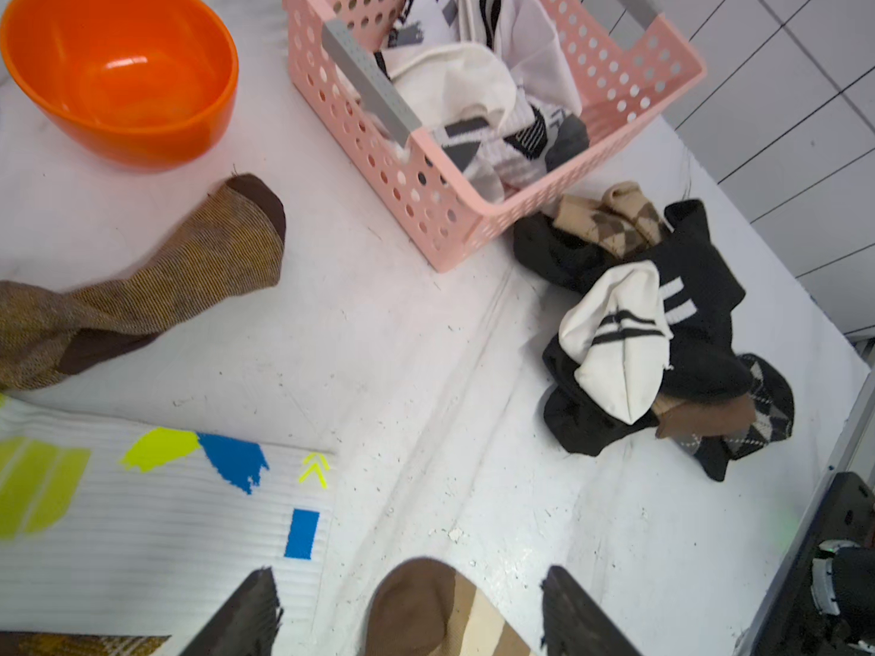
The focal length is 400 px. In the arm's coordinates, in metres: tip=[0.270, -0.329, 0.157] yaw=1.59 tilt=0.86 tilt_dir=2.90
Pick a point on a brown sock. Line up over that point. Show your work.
Brown sock: at (174, 271)
Going straight down, the gripper lands at: (324, 546)
Offset right in the image ≈ -0.090 m
Offset up in the image ≈ 0.130 m
Image right, in the arm's axes = (cos(yaw), sin(yaw)) = (cos(1.59), sin(1.59)) = (-0.019, 1.000)
Image up, in the arm's axes = (-sin(yaw), cos(yaw)) = (-1.000, -0.019)
Move = offset right * image right + offset up * image up = -0.090 * (-0.019, 1.000) + 0.130 * (-1.000, -0.019) = (-0.128, -0.092) m
Target = tip + move = (0.270, -0.329) + (-0.128, -0.092) = (0.142, -0.421) m
Length of the move = sqrt((-0.128)^2 + (-0.092)^2) = 0.158 m
Lined up before the move (within 0.02 m)? 0.158 >= 0.02, so no
